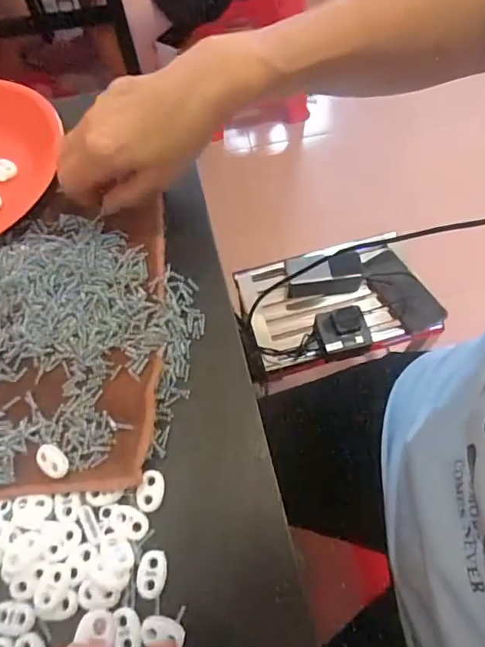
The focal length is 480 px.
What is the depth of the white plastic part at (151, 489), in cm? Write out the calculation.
Edge pixels: (156, 470), (144, 512)
True span ≈ 2.6 cm
Span in pixels = √((156 − 144)² + (512 − 470)²) = 44 px
Distance = focal length × true span / span in pixels = 480 × 2.6 / 44 = 28.4 cm
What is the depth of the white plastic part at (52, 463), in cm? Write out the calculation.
Edge pixels: (52, 444), (52, 479)
True span ≈ 2.0 cm
Span in pixels = 479 − 444 = 35 px
Distance = focal length × true span / span in pixels = 480 × 2.0 / 35 = 27.4 cm
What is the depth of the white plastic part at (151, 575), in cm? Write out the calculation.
Edge pixels: (155, 549), (148, 600)
True span ≈ 2.7 cm
Span in pixels = √((155 − 148)² + (600 − 549)²) = 51 px
Distance = focal length × true span / span in pixels = 480 × 2.7 / 51 = 25.4 cm
